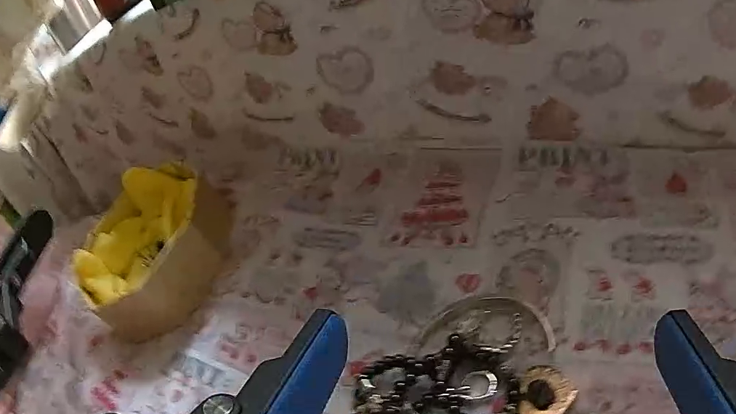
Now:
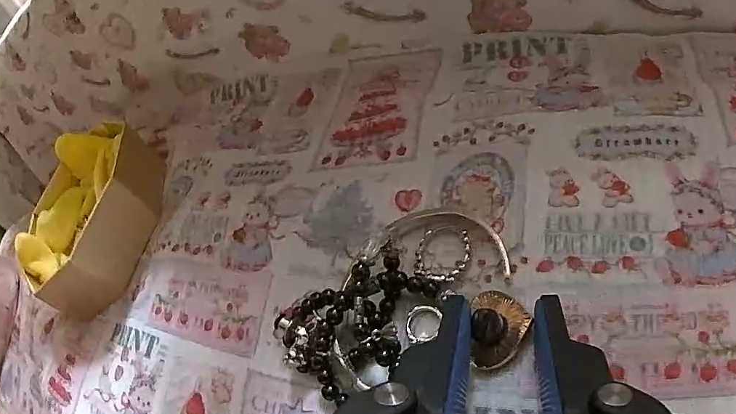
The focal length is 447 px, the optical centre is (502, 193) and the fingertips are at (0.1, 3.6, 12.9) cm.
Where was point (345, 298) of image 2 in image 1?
[422, 366]
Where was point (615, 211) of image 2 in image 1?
[640, 305]
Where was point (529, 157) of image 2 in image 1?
[573, 256]
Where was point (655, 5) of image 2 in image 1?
[687, 126]
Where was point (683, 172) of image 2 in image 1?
[698, 275]
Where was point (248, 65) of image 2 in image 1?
[320, 137]
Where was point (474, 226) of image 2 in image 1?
[524, 310]
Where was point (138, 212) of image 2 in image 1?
[205, 254]
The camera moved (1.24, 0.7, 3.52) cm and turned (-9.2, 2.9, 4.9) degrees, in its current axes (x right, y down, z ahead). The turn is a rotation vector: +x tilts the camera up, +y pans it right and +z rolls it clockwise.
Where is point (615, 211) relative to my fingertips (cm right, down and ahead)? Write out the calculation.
Match in image 1: (640, 305)
Lens distortion: small
Without the rotation = (640, 305) rotated by (9.2, -2.9, -4.9) degrees = (618, 219)
Disparity in y = 219 - 211 = 8 px, too small to triangulate
Estimated depth ≈ 14.5 cm
Right of the camera = (x - centre x) * depth / focal length = (615 - 502) * 14.5 / 447 = 3.7 cm
Down from the camera = (y - centre y) * depth / focal length = (211 - 193) * 14.5 / 447 = 0.6 cm
From the fingertips = (right, down, depth) - fingertips = (3.7, 0.6, 14.5) - (0.1, 3.6, 12.9) = (3.6, -3.0, 1.6) cm
Between the fingers? no
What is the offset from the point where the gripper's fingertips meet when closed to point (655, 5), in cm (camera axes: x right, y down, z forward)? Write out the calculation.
Match in image 1: (687, 126)
Lens distortion: too large to triangulate
Estimated depth ≈ 18.3 cm
Right of the camera ≈ 7.0 cm
Down from the camera ≈ -8.6 cm
From the fingertips = (right, down, depth) - fingertips = (7.0, -8.6, 18.3) - (0.1, 3.6, 12.9) = (6.9, -12.2, 5.4) cm
Between the fingers? no
